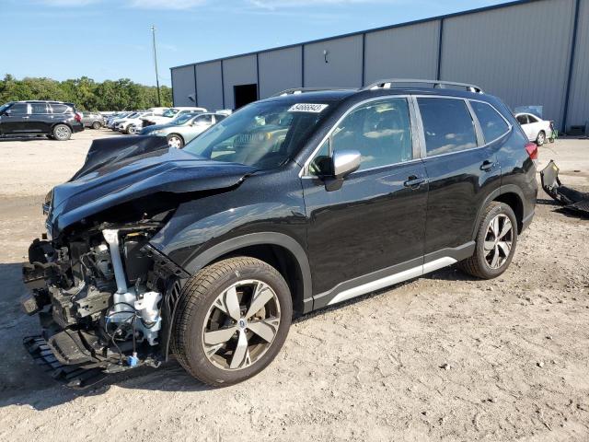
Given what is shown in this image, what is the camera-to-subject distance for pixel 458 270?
5078 millimetres

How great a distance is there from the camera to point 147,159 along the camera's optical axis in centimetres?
377

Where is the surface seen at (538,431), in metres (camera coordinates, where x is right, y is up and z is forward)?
(1.35, -1.16, 2.66)

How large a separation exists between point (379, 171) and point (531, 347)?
171 centimetres

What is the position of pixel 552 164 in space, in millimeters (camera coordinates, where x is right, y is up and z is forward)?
(4429, 971, 8281)

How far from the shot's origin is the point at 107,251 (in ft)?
9.26

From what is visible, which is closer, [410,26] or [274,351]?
[274,351]

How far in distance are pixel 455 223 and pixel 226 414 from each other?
8.38 ft

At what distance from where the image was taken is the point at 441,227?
4.12 m

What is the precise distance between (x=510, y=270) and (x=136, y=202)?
4044mm

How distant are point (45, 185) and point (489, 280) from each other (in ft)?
30.9

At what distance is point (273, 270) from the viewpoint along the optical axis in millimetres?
3113

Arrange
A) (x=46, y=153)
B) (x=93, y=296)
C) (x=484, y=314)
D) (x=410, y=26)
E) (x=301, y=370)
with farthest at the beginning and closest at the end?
1. (x=410, y=26)
2. (x=46, y=153)
3. (x=484, y=314)
4. (x=301, y=370)
5. (x=93, y=296)

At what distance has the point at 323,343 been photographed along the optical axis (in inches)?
142

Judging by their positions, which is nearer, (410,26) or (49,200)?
(49,200)

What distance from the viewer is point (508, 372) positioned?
3.23 metres

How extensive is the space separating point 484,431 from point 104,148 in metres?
3.55

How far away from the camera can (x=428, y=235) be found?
4023 millimetres

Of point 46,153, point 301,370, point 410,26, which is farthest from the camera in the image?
point 410,26

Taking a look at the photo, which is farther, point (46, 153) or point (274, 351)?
point (46, 153)

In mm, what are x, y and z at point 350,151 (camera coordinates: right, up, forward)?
(375, 468, 3254)

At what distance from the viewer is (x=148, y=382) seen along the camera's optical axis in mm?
3172

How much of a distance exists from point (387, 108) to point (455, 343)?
6.21 ft
